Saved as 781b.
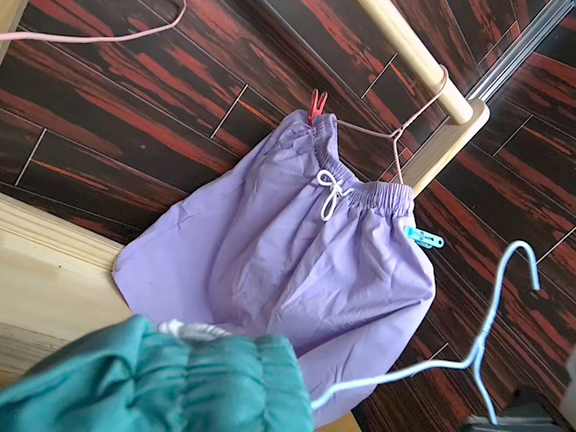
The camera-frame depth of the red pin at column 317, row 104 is 25.4 in.
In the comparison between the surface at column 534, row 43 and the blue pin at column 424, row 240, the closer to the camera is the blue pin at column 424, row 240.
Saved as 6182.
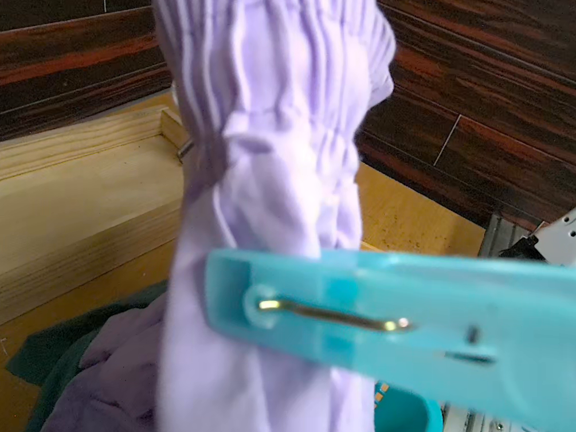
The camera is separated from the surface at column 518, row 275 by 2.4 in.
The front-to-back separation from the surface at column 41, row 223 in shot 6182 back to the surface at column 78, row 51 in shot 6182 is 6.3 in.
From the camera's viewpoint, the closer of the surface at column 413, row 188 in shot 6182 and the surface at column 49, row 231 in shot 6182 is the surface at column 49, row 231 in shot 6182.
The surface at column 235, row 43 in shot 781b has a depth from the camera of 24.1 in.
